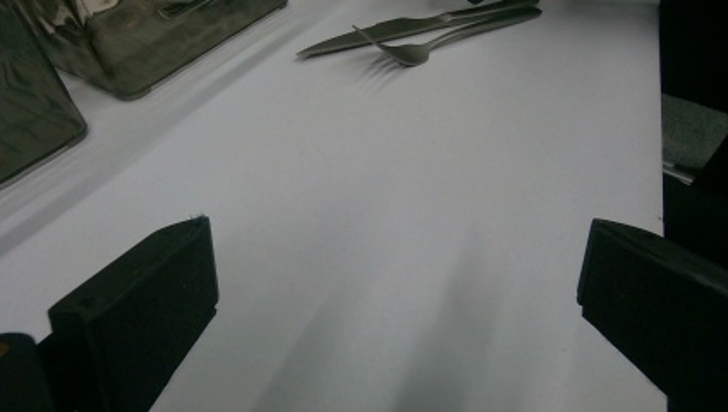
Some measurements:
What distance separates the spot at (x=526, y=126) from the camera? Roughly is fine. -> 9 inches.
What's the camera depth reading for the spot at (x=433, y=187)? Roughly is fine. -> 7 inches.
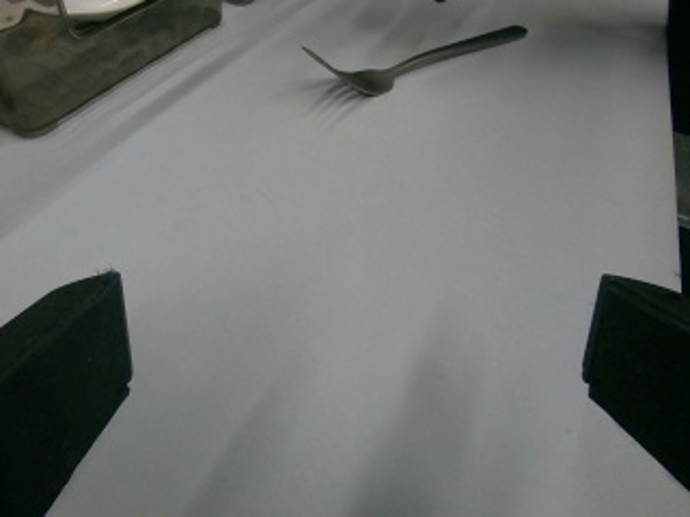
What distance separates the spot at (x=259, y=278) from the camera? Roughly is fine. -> 7 inches.
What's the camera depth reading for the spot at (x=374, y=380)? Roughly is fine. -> 6 inches.
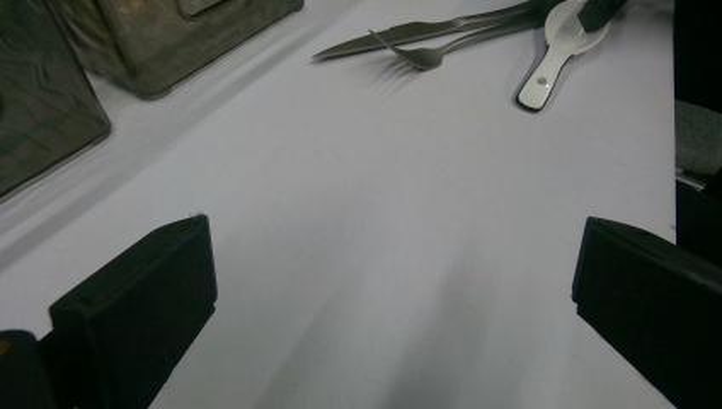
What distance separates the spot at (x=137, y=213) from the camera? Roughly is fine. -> 6 inches.
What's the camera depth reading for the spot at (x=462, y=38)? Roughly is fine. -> 11 inches.
